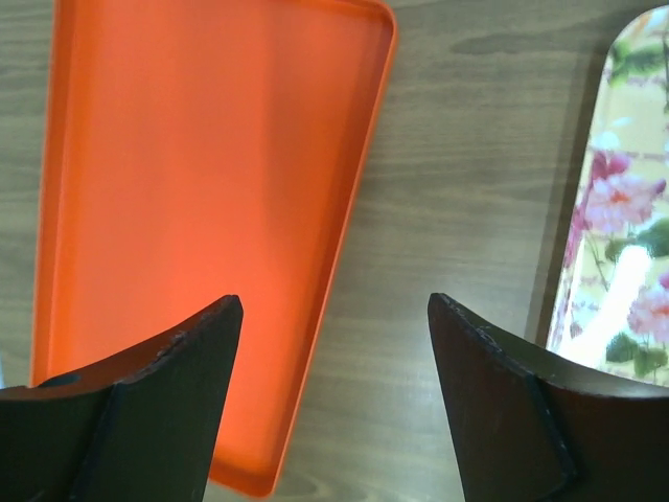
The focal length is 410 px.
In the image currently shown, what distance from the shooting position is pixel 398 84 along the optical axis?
22.0 centimetres

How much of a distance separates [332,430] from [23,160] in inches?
11.19

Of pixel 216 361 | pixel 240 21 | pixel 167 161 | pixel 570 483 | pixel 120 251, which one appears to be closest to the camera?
pixel 570 483

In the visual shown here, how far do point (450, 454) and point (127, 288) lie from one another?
0.246 m

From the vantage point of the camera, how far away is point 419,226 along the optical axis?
234 millimetres

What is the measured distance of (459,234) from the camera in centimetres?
23.1

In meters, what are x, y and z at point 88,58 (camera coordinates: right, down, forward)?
(-0.157, -0.123, 0.254)

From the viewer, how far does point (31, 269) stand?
0.301m

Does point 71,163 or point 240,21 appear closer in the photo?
point 240,21

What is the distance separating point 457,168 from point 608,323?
0.390ft

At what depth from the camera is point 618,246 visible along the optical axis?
21.2 centimetres

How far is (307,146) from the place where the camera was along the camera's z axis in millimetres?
235

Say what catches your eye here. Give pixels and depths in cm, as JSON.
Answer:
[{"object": "orange lid", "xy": [199, 188], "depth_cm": 25.6}]

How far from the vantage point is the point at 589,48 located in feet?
0.649

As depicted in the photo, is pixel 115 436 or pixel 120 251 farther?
pixel 120 251

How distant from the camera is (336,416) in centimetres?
27.3

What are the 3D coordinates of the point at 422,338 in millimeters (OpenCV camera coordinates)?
(52, 51, 249)

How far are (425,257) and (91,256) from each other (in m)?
0.231
